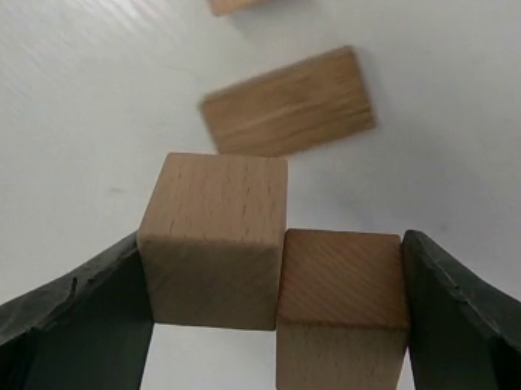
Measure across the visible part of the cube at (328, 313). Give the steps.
Actual size ~ 2.9 cm
Edge pixels: (277, 310), (409, 318)
Size in pixels = sqrt((409 - 277)**2 + (318 - 310)**2) = 132 px
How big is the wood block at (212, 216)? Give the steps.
Actual size ~ 3.9 cm
Edge pixels: (205, 325), (216, 156)
Size in pixels = sqrt((216 - 205)**2 + (325 - 156)**2) = 169 px
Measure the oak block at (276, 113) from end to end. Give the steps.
Actual size ~ 5.8 cm
Edge pixels: (212, 134), (364, 85)
Size in pixels = sqrt((364 - 212)**2 + (134 - 85)**2) = 160 px
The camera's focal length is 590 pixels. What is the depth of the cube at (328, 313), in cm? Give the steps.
Depth = focal length * actual size / size in pixels = 590 * 2.9 / 132 = 13.0 cm
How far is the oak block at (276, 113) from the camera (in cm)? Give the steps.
Depth = focal length * actual size / size in pixels = 590 * 5.8 / 160 = 21.4 cm
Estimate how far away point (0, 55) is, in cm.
21.8
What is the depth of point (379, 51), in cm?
21.7
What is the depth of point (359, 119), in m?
0.214
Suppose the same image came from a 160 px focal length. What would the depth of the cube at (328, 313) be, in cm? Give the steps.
Depth = focal length * actual size / size in pixels = 160 * 2.9 / 132 = 3.5 cm
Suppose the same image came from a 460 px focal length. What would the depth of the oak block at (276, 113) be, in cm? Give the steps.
Depth = focal length * actual size / size in pixels = 460 * 5.8 / 160 = 16.7 cm
